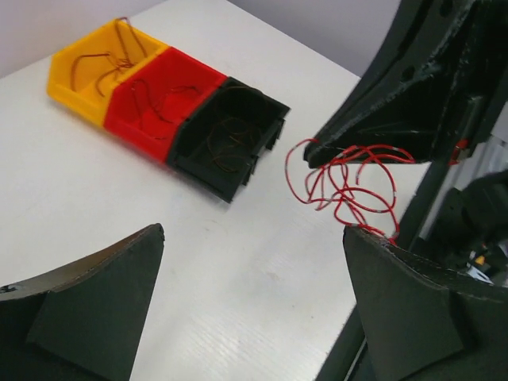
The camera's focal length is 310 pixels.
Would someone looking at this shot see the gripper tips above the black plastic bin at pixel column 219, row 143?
no
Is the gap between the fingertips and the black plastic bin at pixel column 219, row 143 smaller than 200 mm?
no
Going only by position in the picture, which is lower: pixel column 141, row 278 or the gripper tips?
pixel column 141, row 278
